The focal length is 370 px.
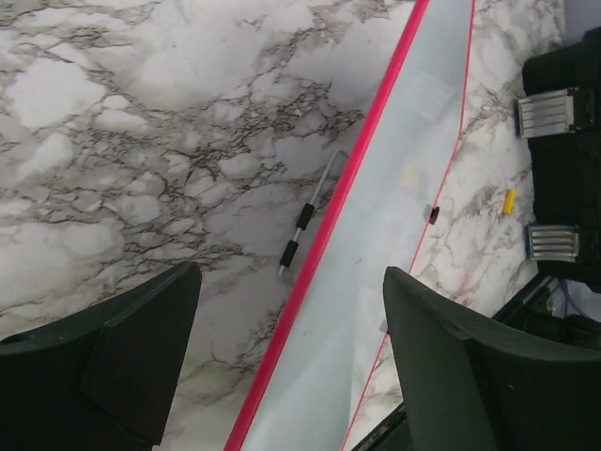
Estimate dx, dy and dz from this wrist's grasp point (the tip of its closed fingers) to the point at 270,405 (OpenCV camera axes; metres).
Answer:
(-0.008, 0.061, 0.018)

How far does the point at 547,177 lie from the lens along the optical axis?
0.629 meters

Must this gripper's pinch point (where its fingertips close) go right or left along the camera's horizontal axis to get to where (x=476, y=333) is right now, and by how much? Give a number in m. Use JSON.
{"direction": "right", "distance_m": 0.046}

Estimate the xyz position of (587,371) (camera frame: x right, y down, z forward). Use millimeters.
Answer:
(34, 17, 43)

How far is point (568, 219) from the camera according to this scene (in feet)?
2.011

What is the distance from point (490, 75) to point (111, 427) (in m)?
0.637

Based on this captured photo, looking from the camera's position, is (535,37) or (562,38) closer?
(535,37)

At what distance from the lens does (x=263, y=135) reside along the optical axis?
34.3cm

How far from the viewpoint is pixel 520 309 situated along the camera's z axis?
664mm

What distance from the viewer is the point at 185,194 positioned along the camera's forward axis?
0.307 meters

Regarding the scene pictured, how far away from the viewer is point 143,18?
277mm

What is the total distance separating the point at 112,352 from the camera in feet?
0.267

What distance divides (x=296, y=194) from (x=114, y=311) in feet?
0.940

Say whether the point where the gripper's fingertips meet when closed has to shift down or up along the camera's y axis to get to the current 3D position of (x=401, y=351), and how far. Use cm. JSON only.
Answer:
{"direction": "down", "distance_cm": 2.1}

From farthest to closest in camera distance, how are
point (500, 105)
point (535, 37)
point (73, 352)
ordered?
point (535, 37)
point (500, 105)
point (73, 352)

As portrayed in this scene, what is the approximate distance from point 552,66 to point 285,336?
63.7cm

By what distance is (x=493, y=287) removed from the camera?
2.002 ft

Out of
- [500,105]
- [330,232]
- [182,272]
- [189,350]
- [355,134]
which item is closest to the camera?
[182,272]

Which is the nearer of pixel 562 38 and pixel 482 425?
pixel 482 425

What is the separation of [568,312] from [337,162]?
0.725m

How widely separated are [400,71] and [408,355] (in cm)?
13.6

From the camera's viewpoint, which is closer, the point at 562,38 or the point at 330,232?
the point at 330,232

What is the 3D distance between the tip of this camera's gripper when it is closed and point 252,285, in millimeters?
208

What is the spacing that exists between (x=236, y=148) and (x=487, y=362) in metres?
0.293

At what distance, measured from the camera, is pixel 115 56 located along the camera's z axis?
0.269 meters

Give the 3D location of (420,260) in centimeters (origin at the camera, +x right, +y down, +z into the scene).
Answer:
(15.7, 4.1, 49.2)

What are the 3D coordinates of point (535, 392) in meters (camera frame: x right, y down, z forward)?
(0.034, 0.023, 0.053)
